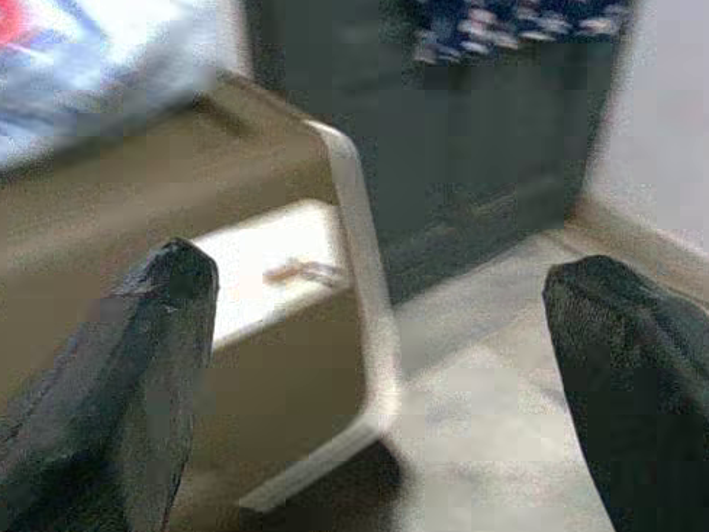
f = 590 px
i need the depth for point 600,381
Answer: 8.3 cm
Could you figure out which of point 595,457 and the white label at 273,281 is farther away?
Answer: the white label at 273,281
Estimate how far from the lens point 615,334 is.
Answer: 7.8 cm
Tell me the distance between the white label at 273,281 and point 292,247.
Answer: 2.0 cm
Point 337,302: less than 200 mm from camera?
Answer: nope
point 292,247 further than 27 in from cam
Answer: nope
